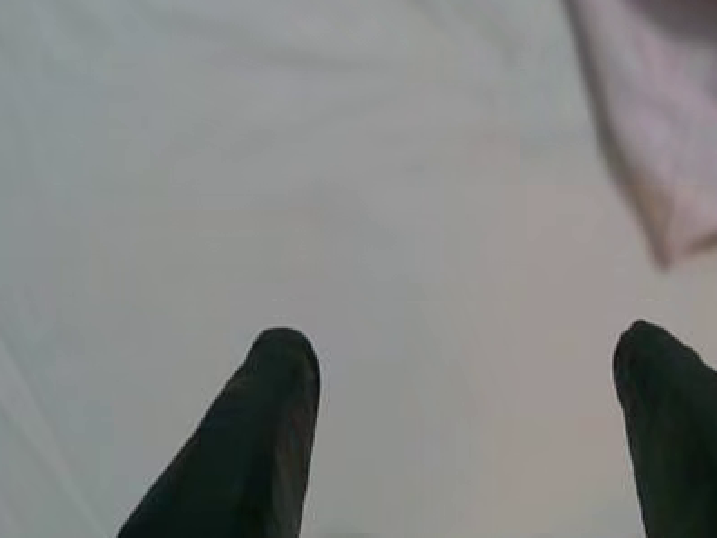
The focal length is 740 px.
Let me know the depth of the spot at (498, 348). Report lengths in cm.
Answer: 25.4 cm
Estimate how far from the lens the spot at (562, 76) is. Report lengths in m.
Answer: 0.294 m
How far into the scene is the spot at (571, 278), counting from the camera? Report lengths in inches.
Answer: 10.2 in
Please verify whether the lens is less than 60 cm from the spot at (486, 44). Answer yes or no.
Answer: yes
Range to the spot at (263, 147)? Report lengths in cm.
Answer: 30.6 cm
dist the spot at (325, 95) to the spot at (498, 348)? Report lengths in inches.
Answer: 5.2 in
